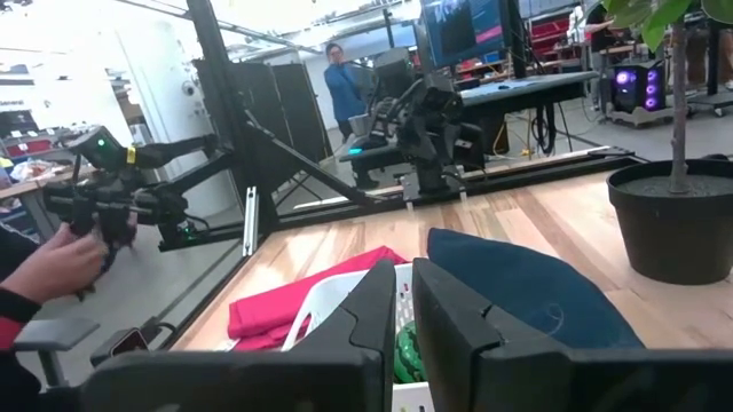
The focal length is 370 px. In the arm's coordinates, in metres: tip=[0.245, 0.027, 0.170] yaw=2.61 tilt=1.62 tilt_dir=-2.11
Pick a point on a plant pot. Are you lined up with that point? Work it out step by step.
Plant pot: at (676, 227)
Spot straight below the gripper: below the picture
Gap right in the picture ≈ 0.260 m
Gap up in the picture ≈ 0.223 m
Picture right, in the arm's axes = (cos(yaw), sin(yaw)) = (cos(2.61), sin(2.61)) = (-0.862, 0.507)
Picture up, in the arm's axes = (-sin(yaw), cos(yaw)) = (-0.507, -0.862)
Move = gap right × picture right + gap up × picture up = 0.260 × (-0.862, 0.507) + 0.223 × (-0.507, -0.862) = (-0.337, -0.060) m
Target = tip + move = (0.245, 0.027) + (-0.337, -0.060) = (-0.092, -0.033) m
Length of the move = √((-0.337)² + (-0.060)²) = 0.342 m
Lined up (within 0.02 m)? 0.342 ≥ 0.02, so no
